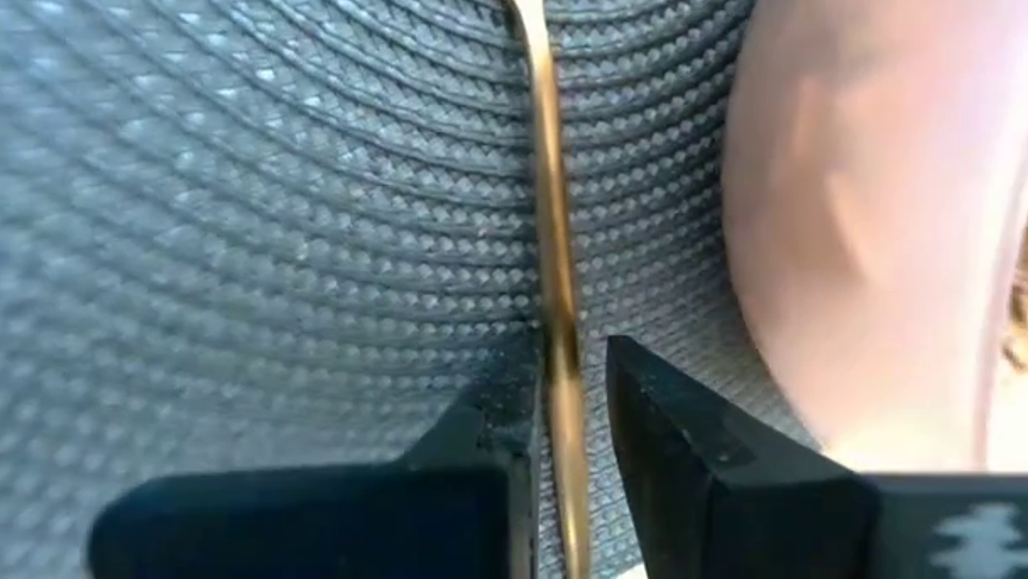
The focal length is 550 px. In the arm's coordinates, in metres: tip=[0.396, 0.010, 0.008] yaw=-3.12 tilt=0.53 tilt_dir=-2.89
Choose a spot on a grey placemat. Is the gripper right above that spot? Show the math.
Grey placemat: pixel (239, 224)
Going straight down, the gripper lands at: (569, 363)
Error right in the image ≈ -0.056 m
Error up in the image ≈ 0.031 m
Image right, in the arm's axes = (cos(yaw), sin(yaw)) = (cos(-3.12), sin(-3.12)) = (-1.000, -0.022)
Image up, in the arm's axes = (-sin(yaw), cos(yaw)) = (0.022, -1.000)
Move = error right × image right + error up × image up = -0.056 × (-1.000, -0.022) + 0.031 × (0.022, -1.000) = (0.057, -0.030) m
New position = tip + move = (0.396, 0.010) + (0.057, -0.030) = (0.453, -0.020) m
Distance to move = √(0.057² + (-0.030)²) = 0.064 m
Lined up (within 0.02 m)? 0.064 ≥ 0.02, so no
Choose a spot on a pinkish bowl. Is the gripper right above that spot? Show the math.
Pinkish bowl: pixel (900, 224)
Going straight down, the gripper lands at: (569, 363)
Error right in the image ≈ 0.033 m
Error up in the image ≈ 0.031 m
Image right, in the arm's axes = (cos(yaw), sin(yaw)) = (cos(-3.12), sin(-3.12)) = (-1.000, -0.022)
Image up, in the arm's axes = (-sin(yaw), cos(yaw)) = (0.022, -1.000)
Move = error right × image right + error up × image up = 0.033 × (-1.000, -0.022) + 0.031 × (0.022, -1.000) = (-0.032, -0.032) m
New position = tip + move = (0.396, 0.010) + (-0.032, -0.032) = (0.364, -0.022) m
Distance to move = √((-0.032)² + (-0.032)²) = 0.045 m
Lined up (within 0.02 m)? 0.045 ≥ 0.02, so no
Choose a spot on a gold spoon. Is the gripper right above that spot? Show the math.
Gold spoon: pixel (548, 224)
Going straight down, the gripper lands at: (569, 363)
Error right in the image ≈ -0.005 m
Error up in the image ≈ 0.028 m
Image right, in the arm's axes = (cos(yaw), sin(yaw)) = (cos(-3.12), sin(-3.12)) = (-1.000, -0.022)
Image up, in the arm's axes = (-sin(yaw), cos(yaw)) = (0.022, -1.000)
Move = error right × image right + error up × image up = -0.005 × (-1.000, -0.022) + 0.028 × (0.022, -1.000) = (0.006, -0.028) m
New position = tip + move = (0.396, 0.010) + (0.006, -0.028) = (0.402, -0.018) m
Distance to move = √(0.006² + (-0.028)²) = 0.029 m
Lined up (within 0.02 m)? 0.029 ≥ 0.02, so no
